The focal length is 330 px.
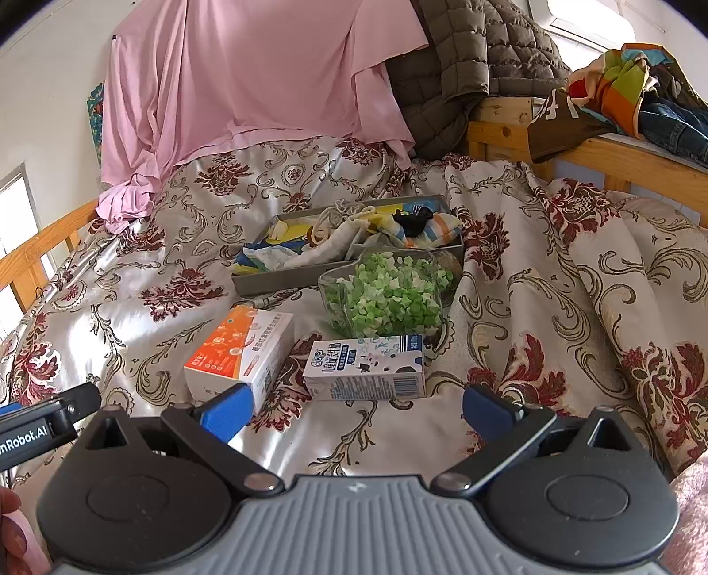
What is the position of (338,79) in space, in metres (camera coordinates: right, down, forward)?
(-0.075, -0.836, 0.996)

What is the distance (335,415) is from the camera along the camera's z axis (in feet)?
0.971

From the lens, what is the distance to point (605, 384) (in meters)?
0.233

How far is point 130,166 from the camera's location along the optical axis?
0.953m

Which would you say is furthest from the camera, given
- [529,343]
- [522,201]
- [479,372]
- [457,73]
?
[457,73]

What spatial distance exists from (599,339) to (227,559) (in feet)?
1.173

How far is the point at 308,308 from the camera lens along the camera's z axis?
0.437m

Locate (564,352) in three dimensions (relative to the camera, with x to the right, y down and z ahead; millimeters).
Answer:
(200, 44, 273)

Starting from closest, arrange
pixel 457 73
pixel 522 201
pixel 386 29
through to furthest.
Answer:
pixel 522 201, pixel 457 73, pixel 386 29

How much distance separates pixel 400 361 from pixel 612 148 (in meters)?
0.494

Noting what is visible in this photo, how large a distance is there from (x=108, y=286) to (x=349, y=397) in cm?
45.6

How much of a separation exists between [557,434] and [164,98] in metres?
1.384

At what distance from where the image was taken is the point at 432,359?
31.9 centimetres

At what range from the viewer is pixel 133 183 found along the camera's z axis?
0.867 m

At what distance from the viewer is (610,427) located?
0.067m

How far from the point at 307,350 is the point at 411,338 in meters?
0.124

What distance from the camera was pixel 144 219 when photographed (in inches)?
29.46

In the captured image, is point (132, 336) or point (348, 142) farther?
point (348, 142)

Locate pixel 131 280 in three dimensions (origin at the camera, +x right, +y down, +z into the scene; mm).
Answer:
(-411, -49, 489)

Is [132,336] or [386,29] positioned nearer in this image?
[132,336]

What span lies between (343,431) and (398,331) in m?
0.129

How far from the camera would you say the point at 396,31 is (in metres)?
0.700

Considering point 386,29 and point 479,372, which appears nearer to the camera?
point 479,372
